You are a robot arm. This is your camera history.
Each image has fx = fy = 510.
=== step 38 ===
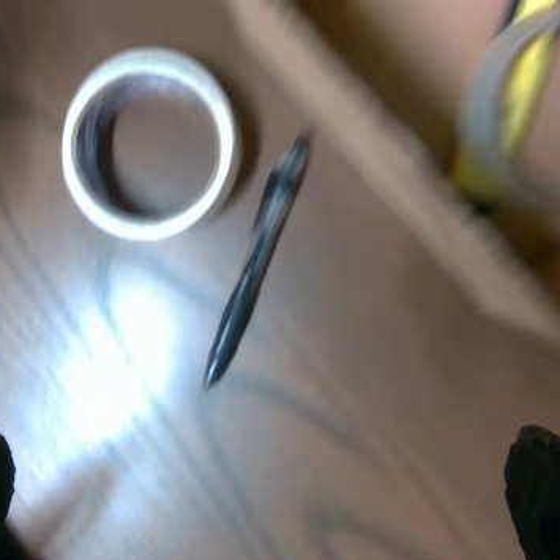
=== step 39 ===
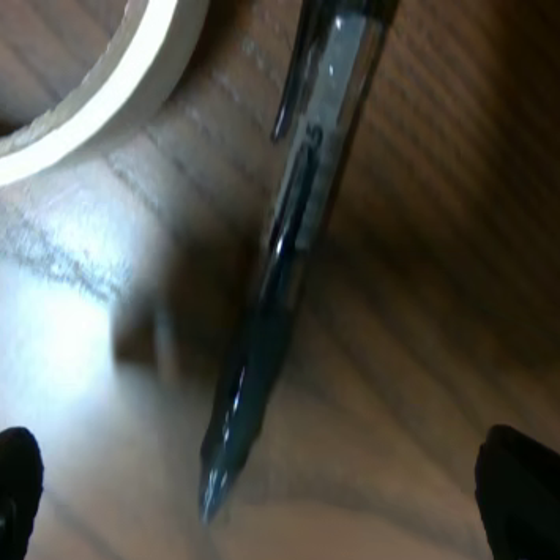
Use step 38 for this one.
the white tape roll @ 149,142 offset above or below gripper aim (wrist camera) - Up 0.9 inches.
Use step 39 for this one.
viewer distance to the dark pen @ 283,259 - 4.2 inches.
